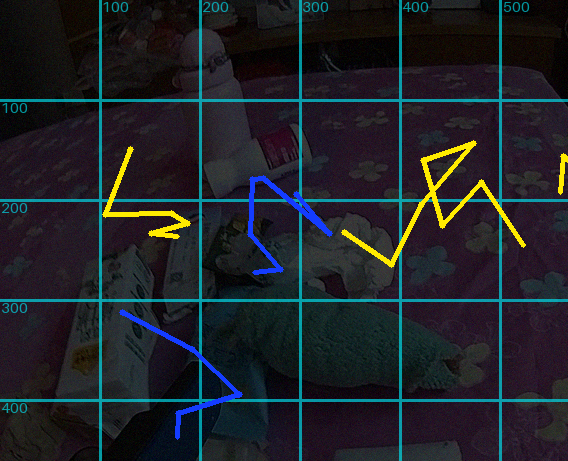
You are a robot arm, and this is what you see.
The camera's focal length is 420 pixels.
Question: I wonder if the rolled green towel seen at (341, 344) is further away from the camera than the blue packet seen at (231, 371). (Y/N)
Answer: N.

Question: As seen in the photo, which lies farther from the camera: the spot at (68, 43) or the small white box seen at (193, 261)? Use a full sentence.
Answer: Comparing how far the spot at (68, 43) and the small white box seen at (193, 261) are from the camera, the farther is the spot at (68, 43).

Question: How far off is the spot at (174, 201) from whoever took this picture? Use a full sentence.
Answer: The camera is separated from the spot at (174, 201) by 46.9 centimetres.

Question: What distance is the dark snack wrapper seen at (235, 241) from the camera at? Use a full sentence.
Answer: The distance between the camera and the dark snack wrapper seen at (235, 241) comes out to 31.1 centimetres.

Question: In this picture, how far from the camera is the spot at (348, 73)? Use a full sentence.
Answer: The depth of the spot at (348, 73) is 72.5 centimetres.

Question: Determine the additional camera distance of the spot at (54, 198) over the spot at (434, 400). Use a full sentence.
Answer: Relative to the spot at (434, 400), the spot at (54, 198) is further back by 35.7 centimetres.

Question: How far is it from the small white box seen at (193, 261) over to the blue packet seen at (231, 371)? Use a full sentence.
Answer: Between the small white box seen at (193, 261) and the blue packet seen at (231, 371), the distance is 11.8 centimetres.

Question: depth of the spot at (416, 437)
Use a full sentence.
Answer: The spot at (416, 437) has a depth from the camera of 20.3 centimetres.

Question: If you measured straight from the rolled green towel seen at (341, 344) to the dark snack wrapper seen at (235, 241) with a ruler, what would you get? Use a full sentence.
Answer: The direct distance between the rolled green towel seen at (341, 344) and the dark snack wrapper seen at (235, 241) works out to 13.4 centimetres.

